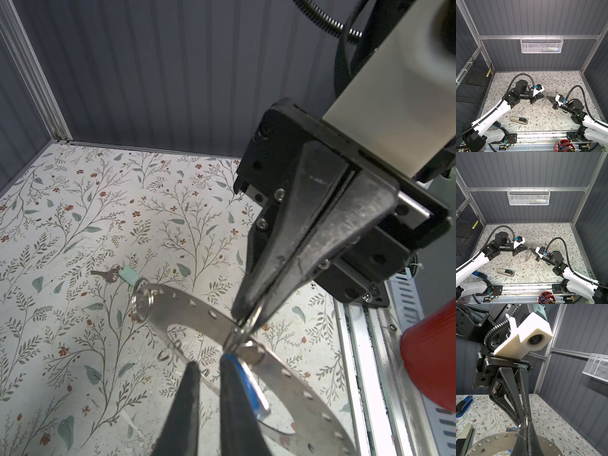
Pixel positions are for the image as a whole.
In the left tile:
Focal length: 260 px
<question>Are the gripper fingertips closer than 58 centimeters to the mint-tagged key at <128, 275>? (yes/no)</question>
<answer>Yes</answer>
